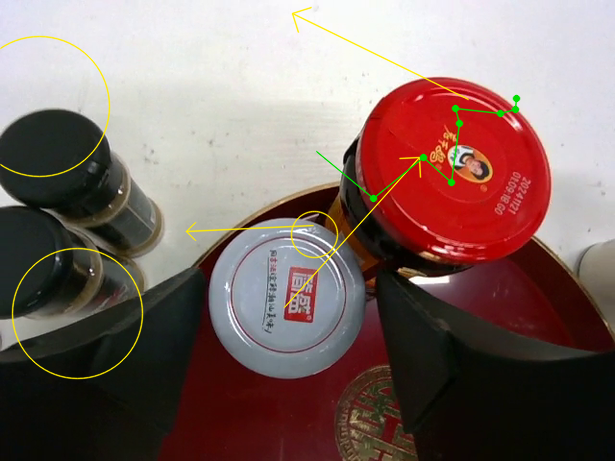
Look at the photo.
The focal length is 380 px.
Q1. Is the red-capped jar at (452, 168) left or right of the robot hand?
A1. To bring the tool in line with the red-capped jar at (452, 168), nudge it right.

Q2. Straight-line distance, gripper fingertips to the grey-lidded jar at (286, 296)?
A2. The straight-line distance between the gripper tips and the grey-lidded jar at (286, 296) is 0.9 centimeters.

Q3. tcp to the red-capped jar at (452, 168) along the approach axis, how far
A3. The approach depth from the fingertips to the red-capped jar at (452, 168) is about 1.0 centimeters.

